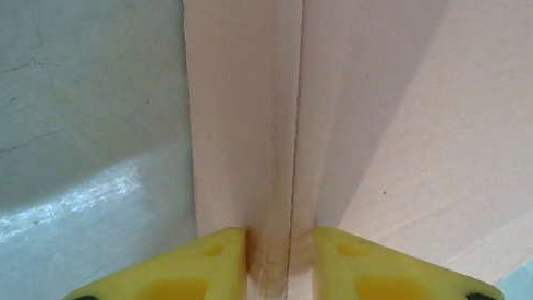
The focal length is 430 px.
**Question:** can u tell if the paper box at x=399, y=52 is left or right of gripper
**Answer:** Right, I think.

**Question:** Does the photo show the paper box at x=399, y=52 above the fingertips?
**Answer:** Yes.

